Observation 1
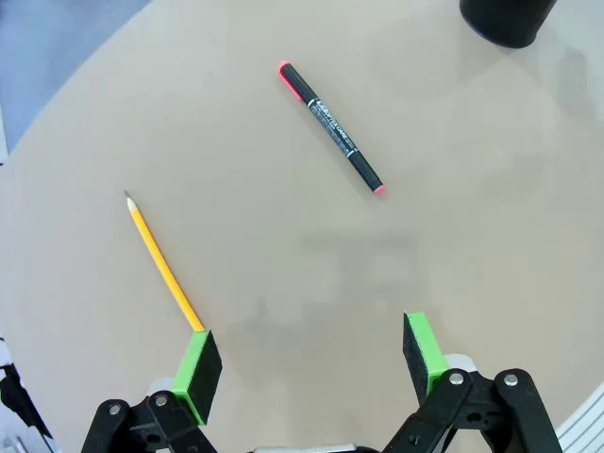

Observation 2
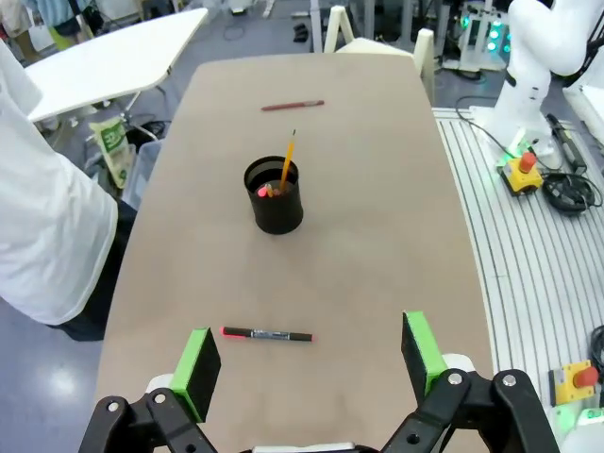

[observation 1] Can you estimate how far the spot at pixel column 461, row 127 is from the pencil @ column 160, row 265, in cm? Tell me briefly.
Just about 26.8 centimetres.
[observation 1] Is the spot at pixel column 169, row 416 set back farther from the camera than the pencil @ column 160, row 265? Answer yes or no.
No
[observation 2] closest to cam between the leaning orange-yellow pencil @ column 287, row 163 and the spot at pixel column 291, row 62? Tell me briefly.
Closer: the leaning orange-yellow pencil @ column 287, row 163
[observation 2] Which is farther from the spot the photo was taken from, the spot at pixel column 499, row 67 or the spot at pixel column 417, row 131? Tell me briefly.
The spot at pixel column 499, row 67 sits farther back.
